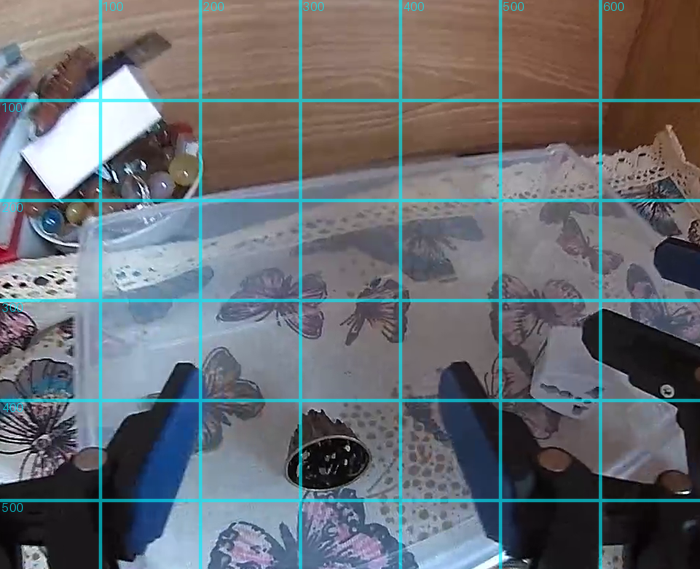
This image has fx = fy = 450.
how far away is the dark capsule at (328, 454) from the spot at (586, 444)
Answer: 13.0 cm
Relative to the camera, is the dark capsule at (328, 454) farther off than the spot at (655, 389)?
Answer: yes
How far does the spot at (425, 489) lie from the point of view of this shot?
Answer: 17.3 cm
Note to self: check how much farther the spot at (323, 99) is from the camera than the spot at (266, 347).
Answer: 8.3 cm
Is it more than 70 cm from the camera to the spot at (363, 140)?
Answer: no
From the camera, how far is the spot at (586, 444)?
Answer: 19.0 cm
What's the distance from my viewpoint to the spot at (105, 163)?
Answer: 20.4 cm
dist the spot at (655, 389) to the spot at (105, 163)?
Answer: 25.6 cm
